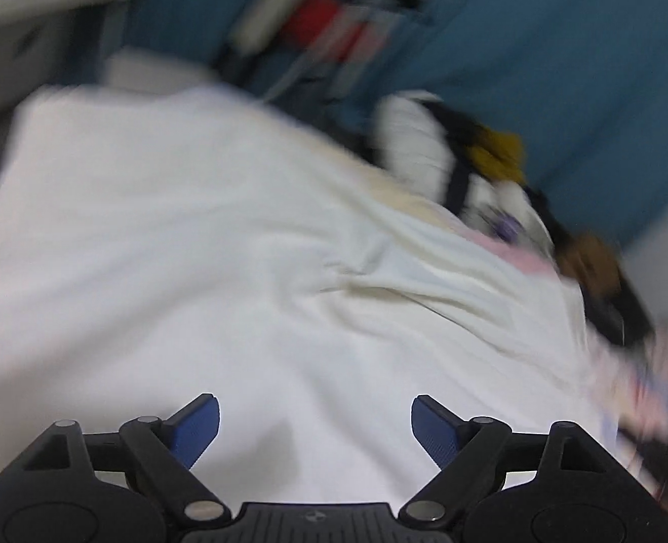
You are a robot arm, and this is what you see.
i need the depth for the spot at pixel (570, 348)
0.65 m
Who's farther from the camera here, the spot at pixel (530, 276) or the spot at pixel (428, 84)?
The spot at pixel (428, 84)
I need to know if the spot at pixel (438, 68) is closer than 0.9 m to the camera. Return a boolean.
False
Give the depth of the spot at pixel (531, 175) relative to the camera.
1.64 m
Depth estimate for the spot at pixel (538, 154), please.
1.57 m
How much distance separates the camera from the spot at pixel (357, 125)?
1.47 m
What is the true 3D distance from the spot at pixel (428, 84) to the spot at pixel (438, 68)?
0.09 m
